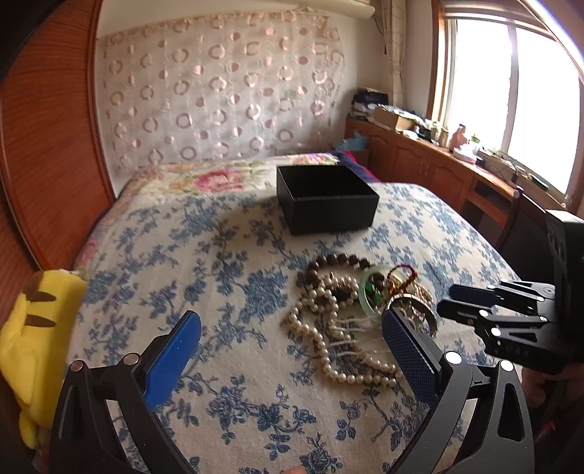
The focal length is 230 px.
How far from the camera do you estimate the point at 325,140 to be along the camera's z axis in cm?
209.3

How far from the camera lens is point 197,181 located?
3.689ft

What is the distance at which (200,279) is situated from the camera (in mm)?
242

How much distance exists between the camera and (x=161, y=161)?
1755 mm

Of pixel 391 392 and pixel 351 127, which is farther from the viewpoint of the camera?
pixel 351 127

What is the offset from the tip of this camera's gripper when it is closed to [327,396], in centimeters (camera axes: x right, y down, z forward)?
(3.0, 8.5, 2.2)

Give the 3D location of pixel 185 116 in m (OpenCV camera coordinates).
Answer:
(-0.938, -1.171, 1.582)

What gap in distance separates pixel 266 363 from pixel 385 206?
0.34m

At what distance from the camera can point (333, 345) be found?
18.9cm

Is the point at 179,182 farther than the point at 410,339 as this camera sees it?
Yes

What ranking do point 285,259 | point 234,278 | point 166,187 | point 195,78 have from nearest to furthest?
point 234,278 < point 285,259 < point 166,187 < point 195,78

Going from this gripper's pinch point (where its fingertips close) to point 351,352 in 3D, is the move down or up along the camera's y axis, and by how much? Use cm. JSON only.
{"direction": "down", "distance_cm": 5.9}

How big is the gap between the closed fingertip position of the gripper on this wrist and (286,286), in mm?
111

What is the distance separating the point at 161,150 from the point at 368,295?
2174 mm

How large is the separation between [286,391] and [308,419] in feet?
0.10

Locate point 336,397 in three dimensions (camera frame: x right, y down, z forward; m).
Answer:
(0.037, 0.121, 0.151)

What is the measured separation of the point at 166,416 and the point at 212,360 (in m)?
0.07

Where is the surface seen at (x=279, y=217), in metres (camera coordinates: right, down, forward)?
(-0.019, -0.047, 0.344)

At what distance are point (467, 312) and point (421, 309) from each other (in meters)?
0.05

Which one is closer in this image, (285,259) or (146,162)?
(285,259)

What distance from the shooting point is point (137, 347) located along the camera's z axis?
167 millimetres

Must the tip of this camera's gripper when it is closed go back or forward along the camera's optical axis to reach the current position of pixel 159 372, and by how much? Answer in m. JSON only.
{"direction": "back", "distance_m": 0.068}

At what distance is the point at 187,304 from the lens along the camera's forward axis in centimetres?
21.4

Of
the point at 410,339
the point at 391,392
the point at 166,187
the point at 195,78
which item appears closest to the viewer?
the point at 410,339

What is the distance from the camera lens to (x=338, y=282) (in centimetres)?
22.9

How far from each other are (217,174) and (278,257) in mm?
1093

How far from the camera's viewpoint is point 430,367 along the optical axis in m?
0.06
